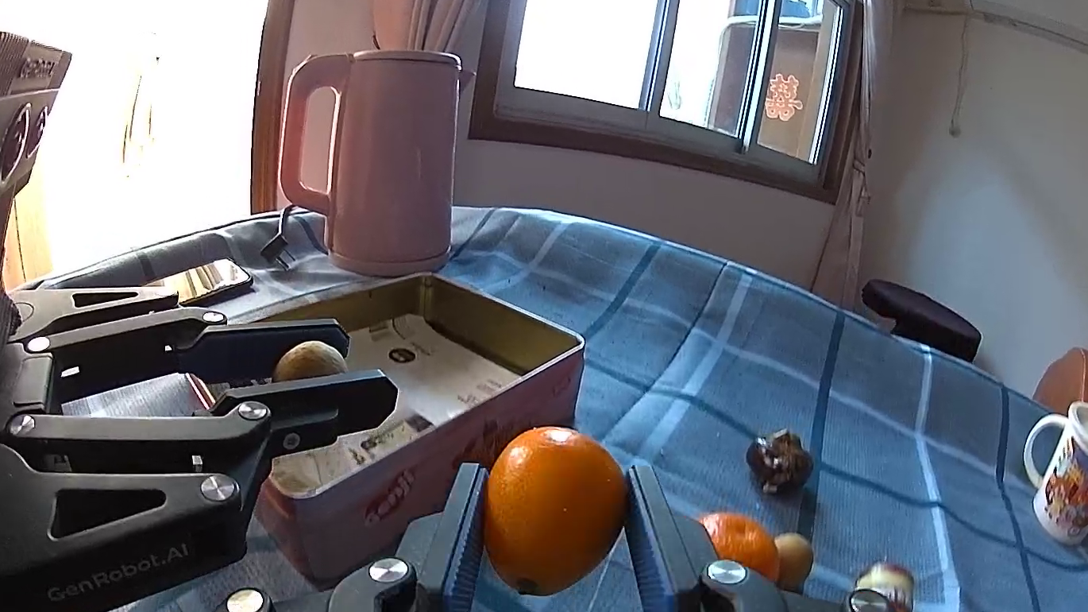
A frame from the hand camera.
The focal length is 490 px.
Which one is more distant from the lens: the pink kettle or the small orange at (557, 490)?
the pink kettle
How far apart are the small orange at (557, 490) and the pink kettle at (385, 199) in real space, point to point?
around 42.3 centimetres
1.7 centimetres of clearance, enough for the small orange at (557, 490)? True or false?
false
